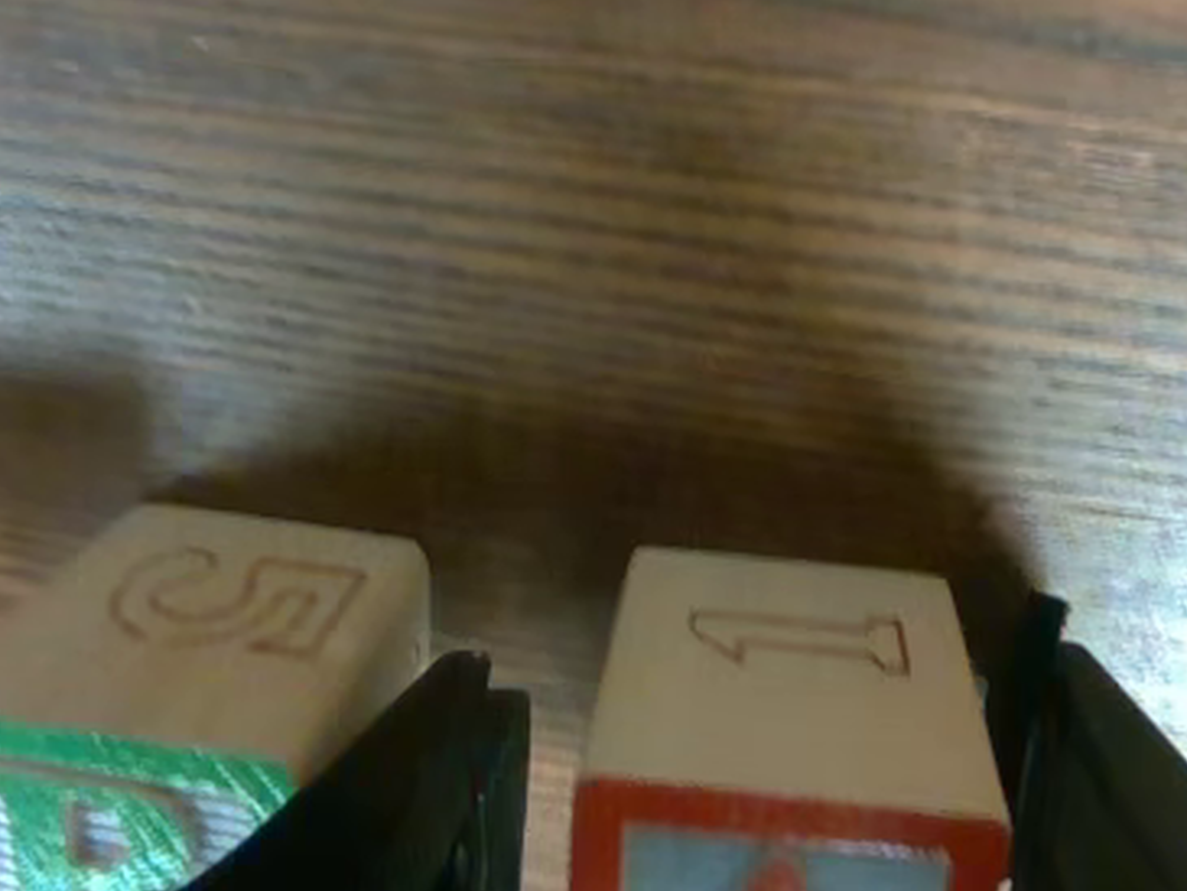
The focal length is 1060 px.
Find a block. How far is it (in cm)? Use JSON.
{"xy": [785, 798], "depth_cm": 6.9}
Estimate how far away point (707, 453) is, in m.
0.096
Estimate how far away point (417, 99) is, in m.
0.088
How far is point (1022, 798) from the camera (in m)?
0.082
